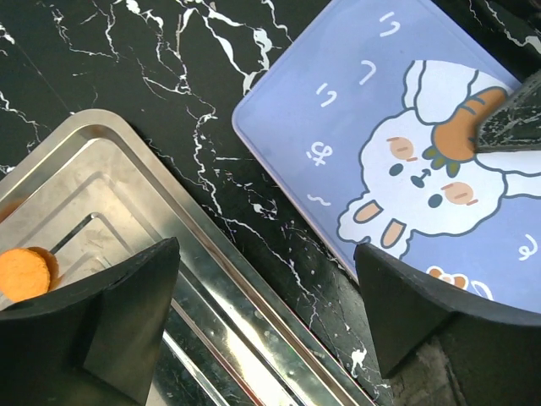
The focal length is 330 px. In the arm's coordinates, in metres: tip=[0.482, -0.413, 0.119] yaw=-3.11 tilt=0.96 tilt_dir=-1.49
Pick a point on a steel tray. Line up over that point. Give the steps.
Steel tray: pixel (127, 203)
Spot straight below the gripper: (276, 244)
Offset right in the picture ≈ -0.117 m
Offset up in the picture ≈ 0.030 m
Picture right, in the arm's axes = (cos(yaw), sin(yaw)) = (cos(-3.11), sin(-3.11)) = (-1.000, -0.032)
Picture up, in the arm's axes = (-sin(yaw), cos(yaw)) = (0.032, -1.000)
Move = offset right * picture right + offset up * picture up = -0.117 * (-1.000, -0.032) + 0.030 * (0.032, -1.000) = (0.118, -0.026) m
Goal = tip + move = (0.482, -0.413) + (0.118, -0.026) = (0.600, -0.439) m
Distance to move = sqrt(0.118^2 + (-0.026)^2) = 0.121 m
Lined up before moving (within 0.02 m)? 0.121 >= 0.02, so no
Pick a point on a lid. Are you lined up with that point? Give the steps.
Lid: pixel (397, 152)
Spot straight below the gripper: (276, 244)
Offset right in the picture ≈ 0.065 m
Offset up in the picture ≈ 0.049 m
Picture right, in the arm's axes = (cos(yaw), sin(yaw)) = (cos(-3.11), sin(-3.11)) = (-1.000, -0.032)
Picture up, in the arm's axes = (-sin(yaw), cos(yaw)) = (0.032, -1.000)
Move = offset right * picture right + offset up * picture up = 0.065 * (-1.000, -0.032) + 0.049 * (0.032, -1.000) = (-0.063, -0.051) m
Goal = tip + move = (0.482, -0.413) + (-0.063, -0.051) = (0.419, -0.464) m
Distance to move = sqrt((-0.063)^2 + (-0.051)^2) = 0.081 m
Lined up (within 0.02 m)? 0.081 >= 0.02, so no
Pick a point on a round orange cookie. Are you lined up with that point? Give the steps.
Round orange cookie: pixel (25, 272)
Spot straight below the gripper: (276, 244)
Offset right in the picture ≈ -0.193 m
Offset up in the picture ≈ -0.025 m
Picture right, in the arm's axes = (cos(yaw), sin(yaw)) = (cos(-3.11), sin(-3.11)) = (-1.000, -0.032)
Picture up, in the arm's axes = (-sin(yaw), cos(yaw)) = (0.032, -1.000)
Move = offset right * picture right + offset up * picture up = -0.193 * (-1.000, -0.032) + (-0.025) * (0.032, -1.000) = (0.192, 0.031) m
Goal = tip + move = (0.482, -0.413) + (0.192, 0.031) = (0.674, -0.382) m
Distance to move = sqrt(0.192^2 + 0.031^2) = 0.194 m
Lined up (within 0.02 m)? 0.194 >= 0.02, so no
